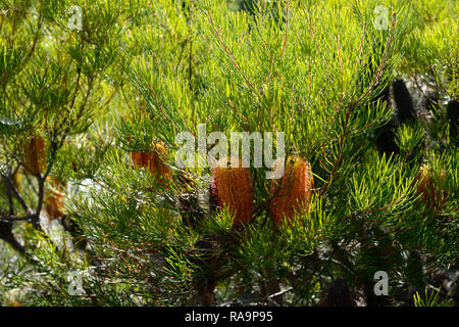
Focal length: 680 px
### Estimate how far from the lens the cylindrical flower cone at (233, 190) is.
(A) 0.3 m
(B) 1.2 m
(C) 0.6 m
B

### Does the cylindrical flower cone at (233, 190) fit in 0.03 m of space side to side?
(A) Yes
(B) No
B

